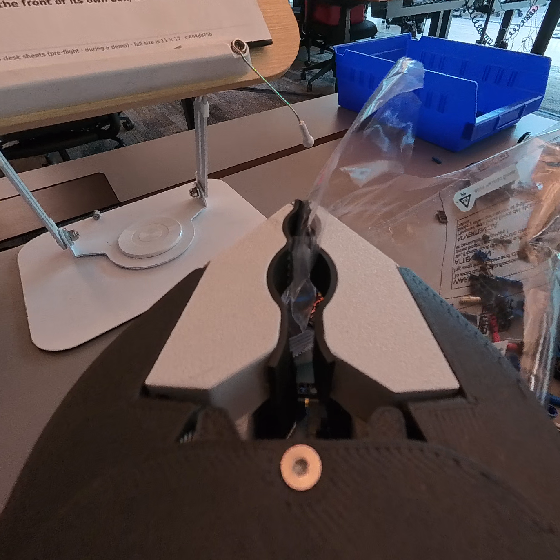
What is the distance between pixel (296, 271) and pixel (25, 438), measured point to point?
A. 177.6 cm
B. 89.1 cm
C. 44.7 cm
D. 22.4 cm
D. 22.4 cm

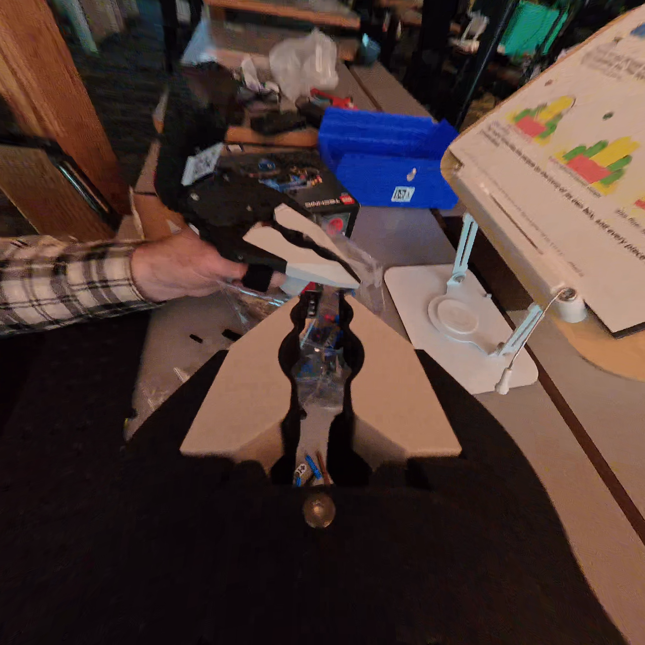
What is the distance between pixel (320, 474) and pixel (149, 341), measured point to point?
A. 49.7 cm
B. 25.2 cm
B. 25.2 cm

